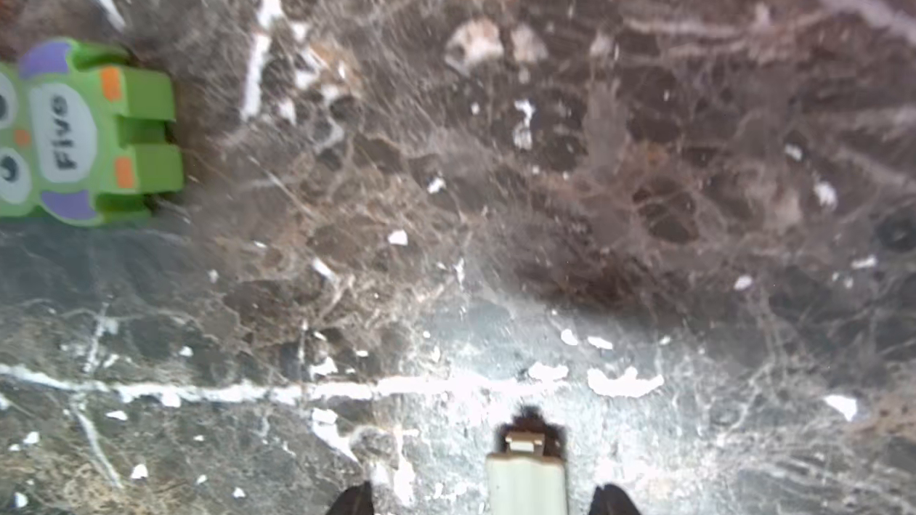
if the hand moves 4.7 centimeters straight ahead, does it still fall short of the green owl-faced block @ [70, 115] Yes
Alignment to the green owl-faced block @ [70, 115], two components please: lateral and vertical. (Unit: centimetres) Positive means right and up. -12.6, 5.0
